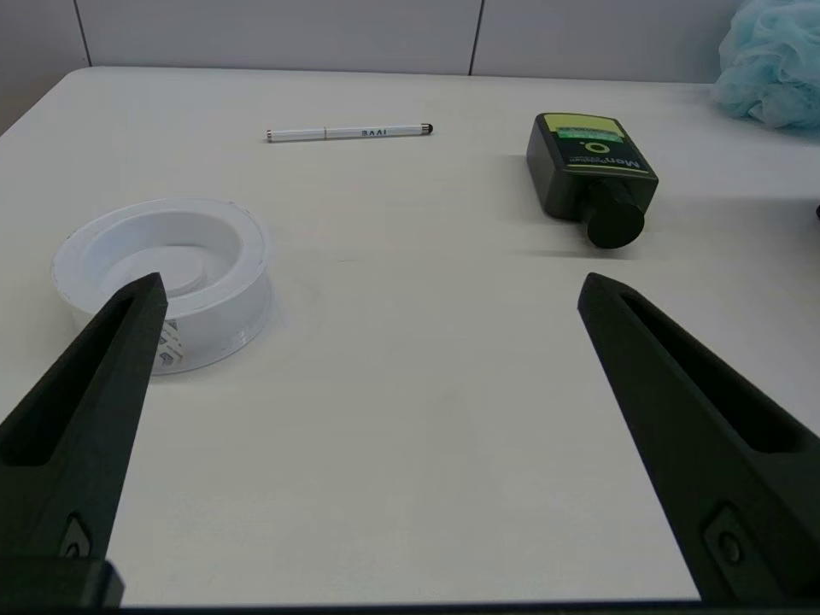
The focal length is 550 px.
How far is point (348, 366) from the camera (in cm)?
26.3
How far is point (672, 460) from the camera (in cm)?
8.9
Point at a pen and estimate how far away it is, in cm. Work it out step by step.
Position in the image: (416, 129)
Endpoints: (266, 136), (432, 128)
Span in the image = √((432 − 266)² + (136 − 128)²) = 166 px
Physical span ≈ 13.9 cm
Distance from the camera = focal length × physical span / span in the image = 550 × 13.9 / 166 = 46.1 cm
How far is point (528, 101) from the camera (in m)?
0.530
